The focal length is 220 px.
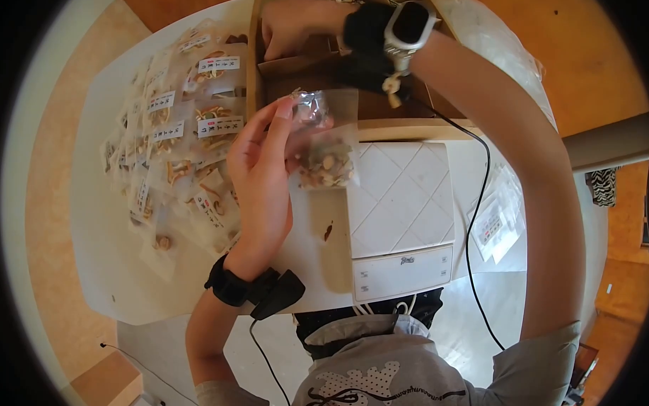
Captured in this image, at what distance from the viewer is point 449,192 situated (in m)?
0.23

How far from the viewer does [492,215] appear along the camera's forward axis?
0.25m

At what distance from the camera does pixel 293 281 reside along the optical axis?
214 millimetres

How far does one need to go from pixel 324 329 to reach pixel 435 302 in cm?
26.3

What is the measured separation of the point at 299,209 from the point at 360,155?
0.09 m

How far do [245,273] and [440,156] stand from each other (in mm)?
243

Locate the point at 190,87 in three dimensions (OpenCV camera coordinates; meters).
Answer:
(-0.155, -0.132, 0.188)

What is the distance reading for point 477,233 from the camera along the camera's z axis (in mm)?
253

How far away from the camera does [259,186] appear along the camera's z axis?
15.4 centimetres

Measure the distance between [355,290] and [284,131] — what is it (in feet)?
0.59

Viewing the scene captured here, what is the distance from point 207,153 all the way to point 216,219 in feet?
0.24

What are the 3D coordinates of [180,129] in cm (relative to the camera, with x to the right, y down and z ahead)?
(-15.7, -7.9, 18.8)

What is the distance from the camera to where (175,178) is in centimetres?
20.5

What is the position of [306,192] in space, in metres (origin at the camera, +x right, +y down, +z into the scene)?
(-0.021, -0.011, 0.250)

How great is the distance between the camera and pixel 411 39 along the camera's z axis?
9.4 cm

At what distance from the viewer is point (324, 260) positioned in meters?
0.25

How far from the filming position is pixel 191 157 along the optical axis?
0.651 feet
